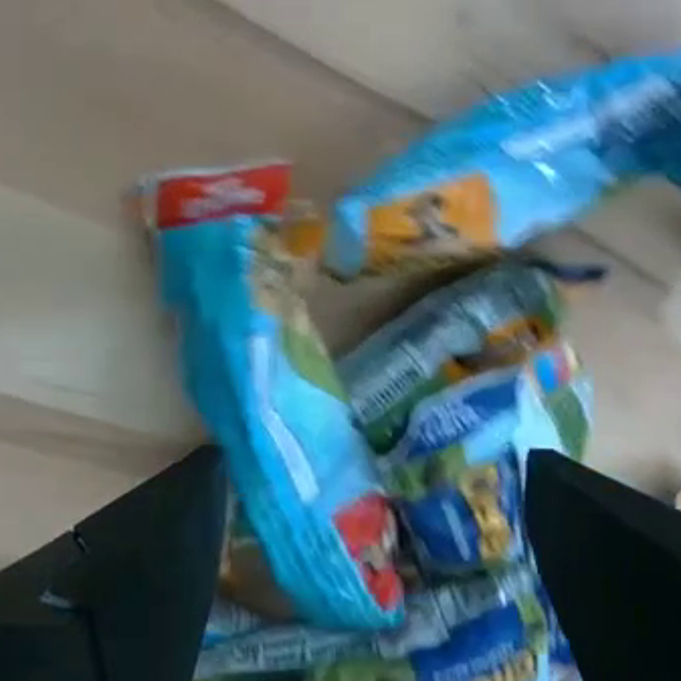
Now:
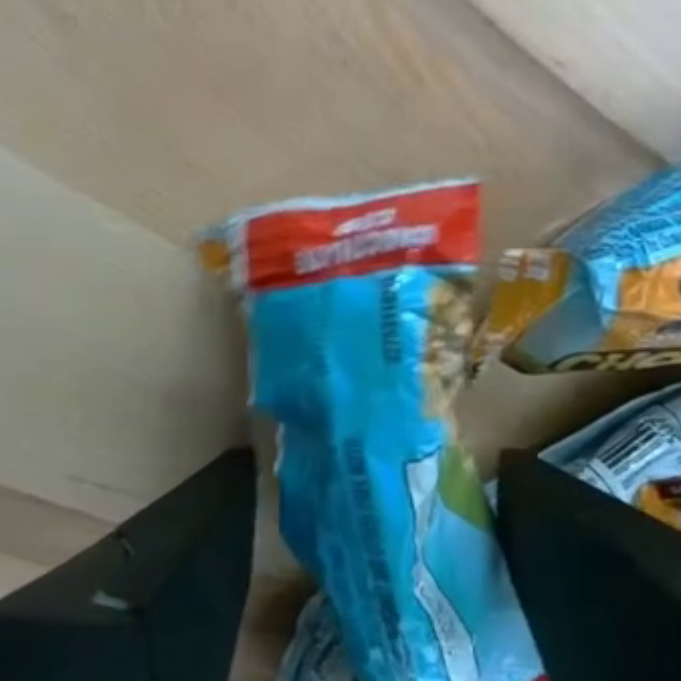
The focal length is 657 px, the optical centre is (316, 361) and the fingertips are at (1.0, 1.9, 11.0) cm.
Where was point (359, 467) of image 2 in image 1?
[214, 347]
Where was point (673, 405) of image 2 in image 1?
[458, 295]
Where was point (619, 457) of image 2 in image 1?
[421, 337]
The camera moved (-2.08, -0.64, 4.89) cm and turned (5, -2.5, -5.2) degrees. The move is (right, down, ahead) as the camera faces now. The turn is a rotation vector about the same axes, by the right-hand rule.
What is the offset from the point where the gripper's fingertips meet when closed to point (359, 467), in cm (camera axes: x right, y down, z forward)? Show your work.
Match in image 1: (214, 347)
Lens distortion: small
Corrected for the turn = (214, 347) rotated by (-5, 2.5, 5.2) degrees = (242, 396)
Disparity in x = 242 - 359 = -117 px
Pixels from centre = 242 - 316 = -74 px
Depth = (focal length * move right - pixels from centre * move ahead) / disparity = (657 * (-2.08) - (-74) * 4.89) / (-117) = (-1366.56 - (-361.86)) / (-117) = -1004.7 / (-117) = 8.6 cm
Right of the camera = (x - centre x) * depth / focal length = (359 - 316) * 8.6 / 657 = 0.6 cm
Down from the camera = (y - centre y) * depth / focal length = (467 - 361) * 8.6 / 657 = 1.4 cm
From the fingertips = (right, down, depth) - fingertips = (0.6, 1.4, 8.6) - (1.0, 1.9, 11.0) = (-0.4, -0.5, -2.4) cm
Between the fingers? maybe
